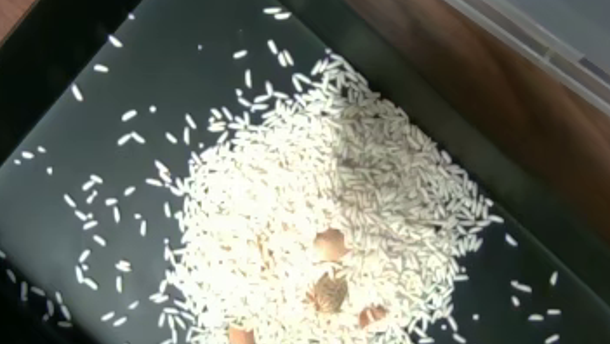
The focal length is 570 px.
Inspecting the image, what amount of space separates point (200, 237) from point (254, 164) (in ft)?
0.124

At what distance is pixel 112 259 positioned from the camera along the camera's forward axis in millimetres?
238

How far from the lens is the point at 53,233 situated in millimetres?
239

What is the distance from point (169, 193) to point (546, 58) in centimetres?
16.2

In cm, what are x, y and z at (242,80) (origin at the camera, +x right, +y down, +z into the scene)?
(-2.5, -3.7, 23.3)

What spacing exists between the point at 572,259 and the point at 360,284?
0.086 meters

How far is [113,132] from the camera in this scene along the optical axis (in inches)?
9.30

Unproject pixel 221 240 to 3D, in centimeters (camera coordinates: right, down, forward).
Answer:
(-3.4, 2.9, 23.3)

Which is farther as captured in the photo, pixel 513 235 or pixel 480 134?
pixel 513 235

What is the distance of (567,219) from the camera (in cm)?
20.0

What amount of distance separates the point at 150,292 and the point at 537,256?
6.37 inches

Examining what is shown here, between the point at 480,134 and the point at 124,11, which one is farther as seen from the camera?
the point at 124,11

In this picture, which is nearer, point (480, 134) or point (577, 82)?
point (480, 134)

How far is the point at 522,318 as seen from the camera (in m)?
0.229

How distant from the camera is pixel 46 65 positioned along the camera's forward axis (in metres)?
0.224

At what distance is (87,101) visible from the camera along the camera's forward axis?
23.7cm

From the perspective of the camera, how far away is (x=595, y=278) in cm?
22.4

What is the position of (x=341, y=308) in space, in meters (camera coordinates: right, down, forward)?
(0.015, 0.056, 0.230)

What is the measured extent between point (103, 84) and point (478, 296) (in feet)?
0.584

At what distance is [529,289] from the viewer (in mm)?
229

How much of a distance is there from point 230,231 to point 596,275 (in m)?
0.149
